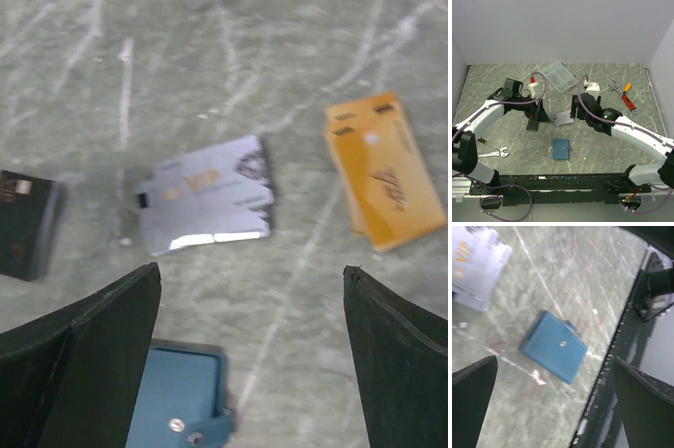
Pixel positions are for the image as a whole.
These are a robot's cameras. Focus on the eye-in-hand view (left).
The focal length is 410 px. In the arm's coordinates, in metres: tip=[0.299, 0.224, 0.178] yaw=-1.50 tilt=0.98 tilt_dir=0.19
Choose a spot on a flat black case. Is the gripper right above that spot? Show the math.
Flat black case: pixel (19, 224)
Going straight down, the gripper lands at: (296, 266)
Gap right in the image ≈ -0.230 m
Gap up in the image ≈ 0.035 m
Image right, in the arm's axes = (cos(yaw), sin(yaw)) = (cos(-1.50), sin(-1.50)) = (0.071, -0.997)
Image up, in the arm's axes = (-sin(yaw), cos(yaw)) = (0.997, 0.071)
Move = gap right × image right + gap up × image up = -0.230 × (0.071, -0.997) + 0.035 × (0.997, 0.071) = (0.019, 0.232) m
Target = tip + move = (0.299, 0.224) + (0.019, 0.232) = (0.318, 0.456) m
Length of the move = √(0.019² + 0.232²) = 0.233 m
Lined up (within 0.02 m)? 0.233 ≥ 0.02, so no
